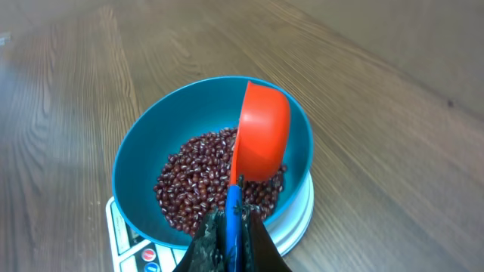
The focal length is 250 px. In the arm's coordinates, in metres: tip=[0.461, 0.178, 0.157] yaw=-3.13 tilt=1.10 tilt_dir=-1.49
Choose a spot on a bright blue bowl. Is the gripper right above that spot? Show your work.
Bright blue bowl: pixel (199, 109)
Where the gripper would land: (239, 225)
Gap right in the image ≈ -0.059 m
Gap up in the image ≈ 0.159 m
Image right, in the arm's axes = (cos(yaw), sin(yaw)) = (cos(-3.13), sin(-3.13)) = (-1.000, -0.012)
Image up, in the arm's axes = (-sin(yaw), cos(yaw)) = (0.012, -1.000)
Move = gap right * image right + gap up * image up = -0.059 * (-1.000, -0.012) + 0.159 * (0.012, -1.000) = (0.061, -0.158) m
Target = tip + move = (0.461, 0.178) + (0.061, -0.158) = (0.522, 0.020) m
Distance to move = sqrt(0.061^2 + (-0.158)^2) = 0.169 m
Lined up (within 0.02 m)? 0.169 >= 0.02, so no
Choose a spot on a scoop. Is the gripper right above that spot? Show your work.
Scoop: pixel (265, 120)
Where the gripper would land: (239, 225)
Gap right in the image ≈ 0.012 m
Gap up in the image ≈ 0.065 m
Image right, in the arm's axes = (cos(yaw), sin(yaw)) = (cos(-3.13), sin(-3.13)) = (-1.000, -0.012)
Image up, in the arm's axes = (-sin(yaw), cos(yaw)) = (0.012, -1.000)
Move = gap right * image right + gap up * image up = 0.012 * (-1.000, -0.012) + 0.065 * (0.012, -1.000) = (-0.011, -0.065) m
Target = tip + move = (0.461, 0.178) + (-0.011, -0.065) = (0.450, 0.113) m
Distance to move = sqrt((-0.011)^2 + (-0.065)^2) = 0.066 m
Lined up (within 0.02 m)? 0.066 >= 0.02, so no
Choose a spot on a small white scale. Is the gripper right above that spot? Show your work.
Small white scale: pixel (140, 256)
Where the gripper would land: (239, 225)
Gap right in the image ≈ -0.119 m
Gap up in the image ≈ 0.022 m (measured in the arm's xy plane; from this camera angle, the point appears below the landing spot)
Image right, in the arm's axes = (cos(yaw), sin(yaw)) = (cos(-3.13), sin(-3.13)) = (-1.000, -0.012)
Image up, in the arm's axes = (-sin(yaw), cos(yaw)) = (0.012, -1.000)
Move = gap right * image right + gap up * image up = -0.119 * (-1.000, -0.012) + 0.022 * (0.012, -1.000) = (0.119, -0.021) m
Target = tip + move = (0.461, 0.178) + (0.119, -0.021) = (0.580, 0.157) m
Distance to move = sqrt(0.119^2 + (-0.021)^2) = 0.121 m
Lined up (within 0.02 m)? 0.121 >= 0.02, so no
